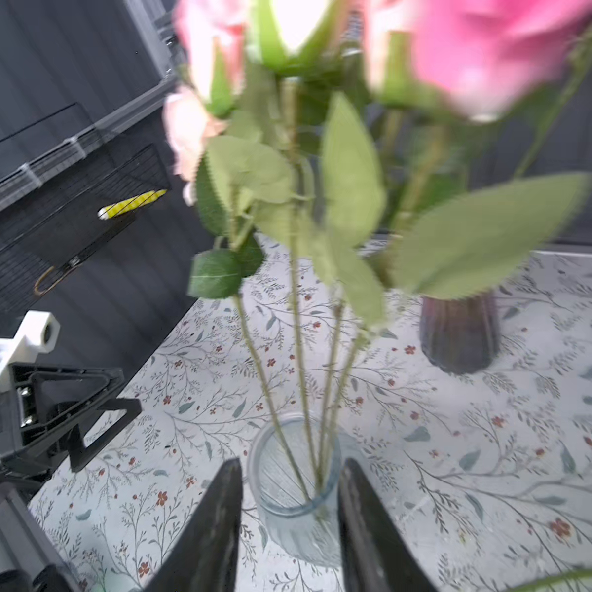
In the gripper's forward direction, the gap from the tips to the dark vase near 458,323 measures 27.8 centimeters.
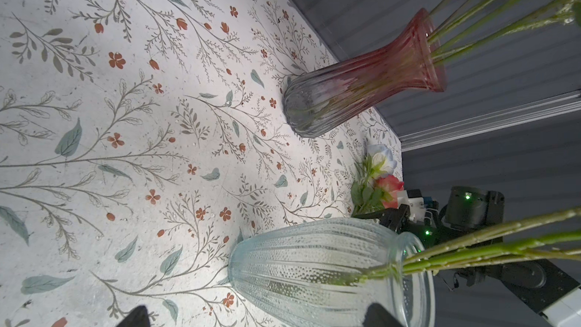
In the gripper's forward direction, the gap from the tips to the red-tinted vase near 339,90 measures 31.8 centimeters.
